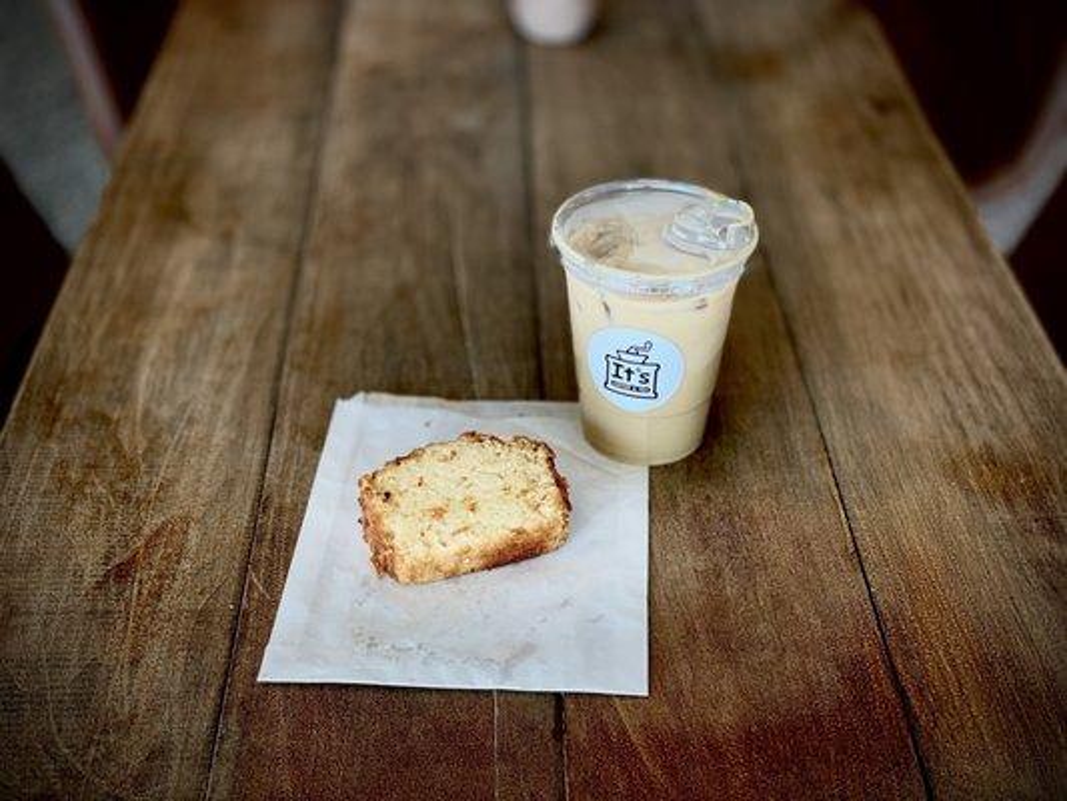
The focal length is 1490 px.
1. Give me the range from the camera to the creamy beige drink. Use cm.
70.6
2. depth of the cake crust
Use cm.
70.7
3. Along the viewing direction, how far away is the white parchment paper (cm)?
69.5
4. Give the depth of the cup logo sticker at pixel 635,367 relative to the camera. Use cm.
73.4
5. So how far away from us is the spot at pixel 137,655 in this picture (cm)?
68.2
6. what depth is the spot at pixel 1015,341 at
Use cm.
84.0
